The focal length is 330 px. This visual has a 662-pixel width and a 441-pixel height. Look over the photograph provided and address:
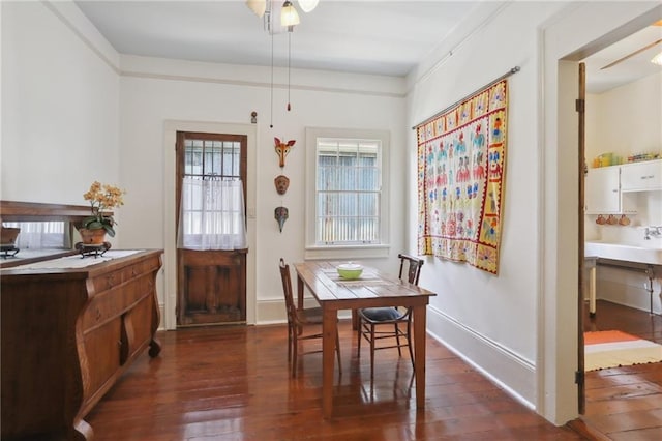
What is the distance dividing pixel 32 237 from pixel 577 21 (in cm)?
381

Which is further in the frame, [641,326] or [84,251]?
[641,326]

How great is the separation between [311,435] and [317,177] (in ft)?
9.48

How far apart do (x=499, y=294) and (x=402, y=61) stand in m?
2.83

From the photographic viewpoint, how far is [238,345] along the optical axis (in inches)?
135

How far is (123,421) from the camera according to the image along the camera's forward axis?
2.12 meters

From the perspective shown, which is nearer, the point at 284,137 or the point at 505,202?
the point at 505,202

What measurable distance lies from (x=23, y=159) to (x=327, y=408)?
263 centimetres

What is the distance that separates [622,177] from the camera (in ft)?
14.0

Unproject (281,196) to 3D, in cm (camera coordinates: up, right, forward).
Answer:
(30, -61, 414)

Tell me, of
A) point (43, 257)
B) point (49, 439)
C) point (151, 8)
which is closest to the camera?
point (49, 439)

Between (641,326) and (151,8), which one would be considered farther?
(641,326)

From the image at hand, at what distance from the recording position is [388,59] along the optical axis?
389cm

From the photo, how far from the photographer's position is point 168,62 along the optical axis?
3.86m

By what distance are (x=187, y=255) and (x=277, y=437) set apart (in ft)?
8.30

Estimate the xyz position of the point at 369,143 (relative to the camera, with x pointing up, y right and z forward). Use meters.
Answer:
(1.01, 0.51, 4.40)

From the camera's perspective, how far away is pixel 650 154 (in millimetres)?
4105

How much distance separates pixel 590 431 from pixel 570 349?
18.0 inches

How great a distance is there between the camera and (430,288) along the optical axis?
148 inches

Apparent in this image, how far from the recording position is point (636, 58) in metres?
3.63

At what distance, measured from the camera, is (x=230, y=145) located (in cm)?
402

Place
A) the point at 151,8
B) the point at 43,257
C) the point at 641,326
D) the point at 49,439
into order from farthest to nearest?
1. the point at 641,326
2. the point at 151,8
3. the point at 43,257
4. the point at 49,439

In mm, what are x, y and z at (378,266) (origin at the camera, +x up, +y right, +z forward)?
(-607, 621, 4414)
